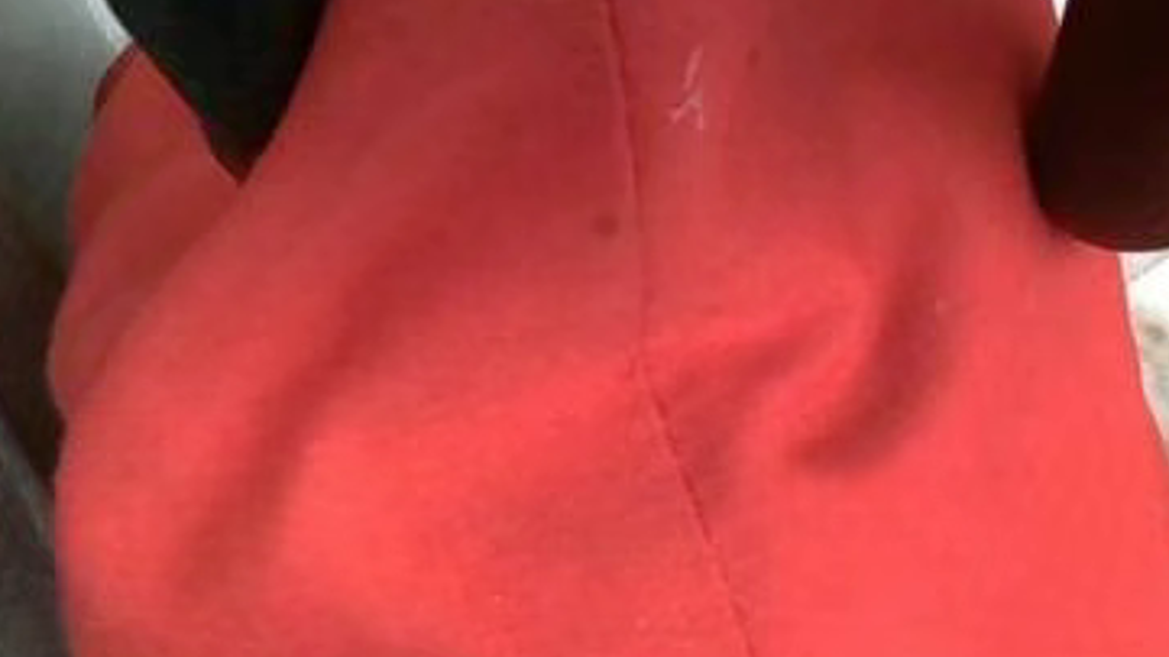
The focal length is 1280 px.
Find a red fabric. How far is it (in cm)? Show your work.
Pixel: (646, 616)
Edges: (60, 525), (1042, 225)
Size in the image = √((1042 − 60)² + (525 − 225)²) = 1027 px
Actual size ≈ 7.0 cm
Distance = focal length × actual size / size in the image = 1280 × 7.0 / 1027 = 8.7 cm
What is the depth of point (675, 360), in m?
0.076
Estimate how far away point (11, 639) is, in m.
0.169
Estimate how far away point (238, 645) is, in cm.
7.7
